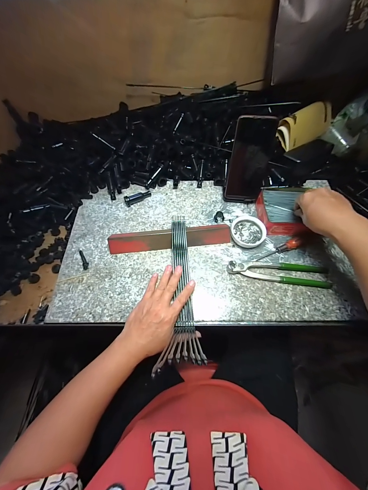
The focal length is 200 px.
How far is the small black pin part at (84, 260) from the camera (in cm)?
41.4
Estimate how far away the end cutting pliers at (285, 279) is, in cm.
39.5
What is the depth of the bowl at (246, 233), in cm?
43.1
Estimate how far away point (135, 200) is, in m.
0.477
